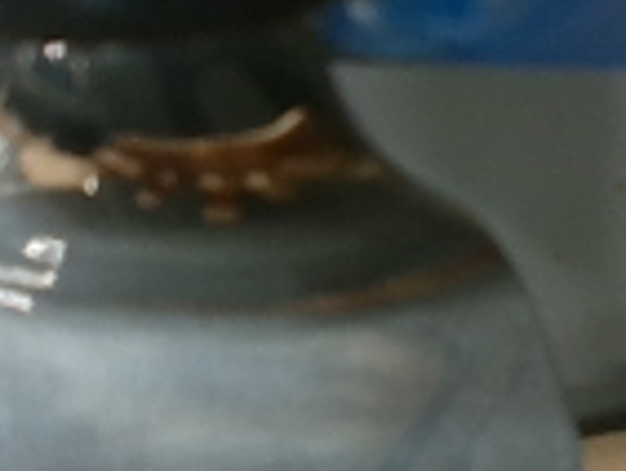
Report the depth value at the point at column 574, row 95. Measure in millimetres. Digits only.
125
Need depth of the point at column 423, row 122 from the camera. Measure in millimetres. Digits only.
126
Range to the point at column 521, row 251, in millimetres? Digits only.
132
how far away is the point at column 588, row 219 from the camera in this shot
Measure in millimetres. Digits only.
130
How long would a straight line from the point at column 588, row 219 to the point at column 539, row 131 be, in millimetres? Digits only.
11
